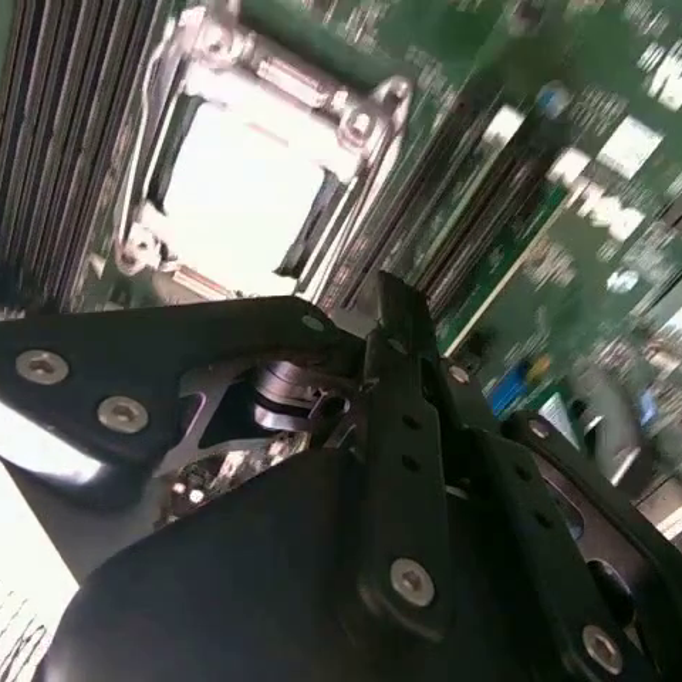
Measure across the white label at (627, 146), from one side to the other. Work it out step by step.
True size ≈ 1.2 cm
Opposite edges: (613, 135), (646, 160)
Apparent size = √((646 - 613)² + (160 - 135)²) = 41 px
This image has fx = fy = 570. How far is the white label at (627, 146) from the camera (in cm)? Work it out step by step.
Distance = focal length · true size / apparent size = 570 · 1.2 / 41 = 16.7 cm
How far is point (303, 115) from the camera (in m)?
0.17
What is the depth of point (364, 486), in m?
0.08
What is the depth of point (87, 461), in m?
0.07
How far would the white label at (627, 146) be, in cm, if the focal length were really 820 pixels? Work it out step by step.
Distance = focal length · true size / apparent size = 820 · 1.2 / 41 = 24.0 cm
